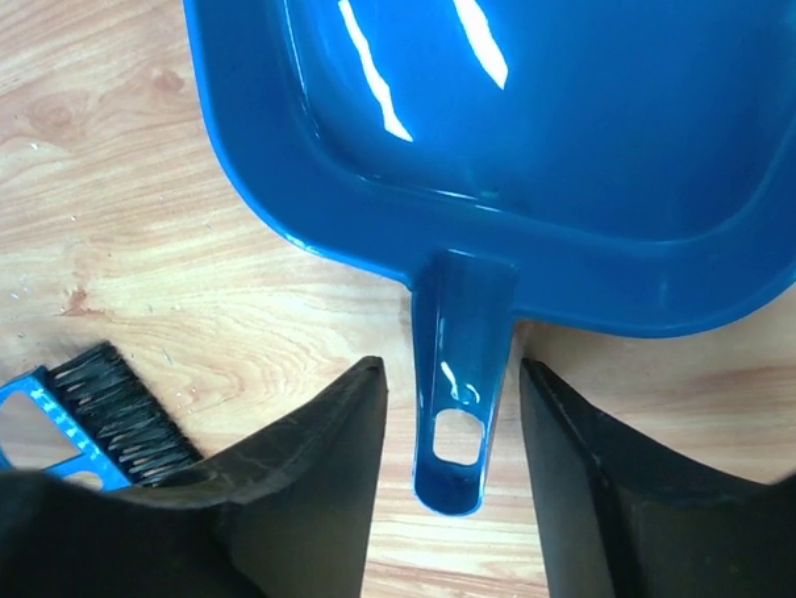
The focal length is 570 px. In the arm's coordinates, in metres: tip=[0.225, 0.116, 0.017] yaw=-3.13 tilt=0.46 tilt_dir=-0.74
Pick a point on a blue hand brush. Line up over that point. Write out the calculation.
Blue hand brush: pixel (88, 394)
Spot straight below the gripper: (438, 368)
Offset right in the picture ≈ -0.152 m
Offset up in the picture ≈ -0.053 m
Picture right, in the arm's axes = (cos(yaw), sin(yaw)) = (cos(-3.13), sin(-3.13)) = (-1.000, -0.012)
Picture up, in the arm's axes = (-sin(yaw), cos(yaw)) = (0.012, -1.000)
Move = offset right × picture right + offset up × picture up = -0.152 × (-1.000, -0.012) + (-0.053) × (0.012, -1.000) = (0.151, 0.055) m
New position = tip + move = (0.225, 0.116) + (0.151, 0.055) = (0.376, 0.171) m
Length of the move = √(0.151² + 0.055²) = 0.161 m
Lined up already (within 0.02 m)? 0.161 ≥ 0.02, so no
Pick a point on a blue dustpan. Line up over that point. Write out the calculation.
Blue dustpan: pixel (576, 154)
Spot straight below the gripper: (438, 368)
Offset right in the picture ≈ 0.030 m
Offset up in the picture ≈ 0.059 m
Picture right, in the arm's axes = (cos(yaw), sin(yaw)) = (cos(-3.13), sin(-3.13)) = (-1.000, -0.012)
Picture up, in the arm's axes = (-sin(yaw), cos(yaw)) = (0.012, -1.000)
Move = offset right × picture right + offset up × picture up = 0.030 × (-1.000, -0.012) + 0.059 × (0.012, -1.000) = (-0.029, -0.059) m
New position = tip + move = (0.225, 0.116) + (-0.029, -0.059) = (0.196, 0.057) m
Length of the move = √((-0.029)² + (-0.059)²) = 0.066 m
Lined up already (within 0.02 m)? 0.066 ≥ 0.02, so no
